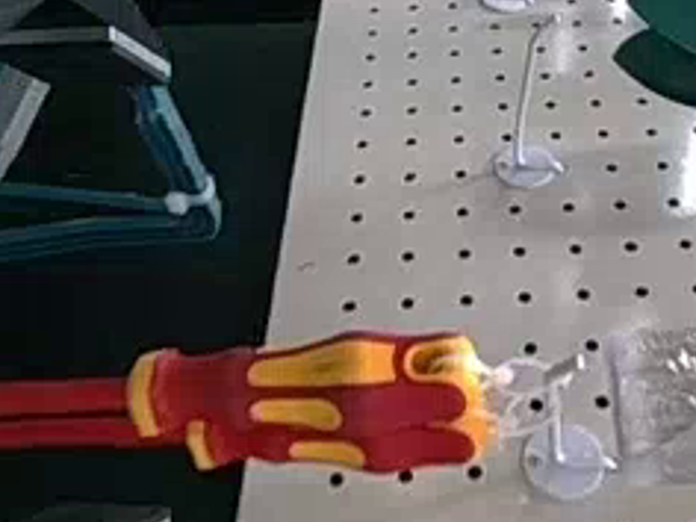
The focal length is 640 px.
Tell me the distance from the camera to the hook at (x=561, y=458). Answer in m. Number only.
0.249
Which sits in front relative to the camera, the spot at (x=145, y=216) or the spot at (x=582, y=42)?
spot at (x=145, y=216)
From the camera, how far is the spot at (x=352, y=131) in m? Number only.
0.404
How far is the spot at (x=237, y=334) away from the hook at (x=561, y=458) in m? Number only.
0.188
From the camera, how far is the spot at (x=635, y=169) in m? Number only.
0.347
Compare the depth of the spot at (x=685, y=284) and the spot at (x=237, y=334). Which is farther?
spot at (x=237, y=334)
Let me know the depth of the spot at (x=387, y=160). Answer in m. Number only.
0.383
